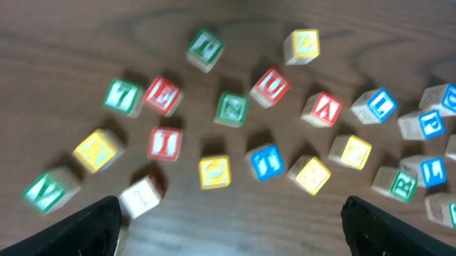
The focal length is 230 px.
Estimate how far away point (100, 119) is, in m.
0.260
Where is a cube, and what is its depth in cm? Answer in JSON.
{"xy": [271, 86], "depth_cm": 25.3}
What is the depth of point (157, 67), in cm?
26.9
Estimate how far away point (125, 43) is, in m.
0.266
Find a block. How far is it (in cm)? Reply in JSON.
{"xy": [350, 149], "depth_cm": 26.2}
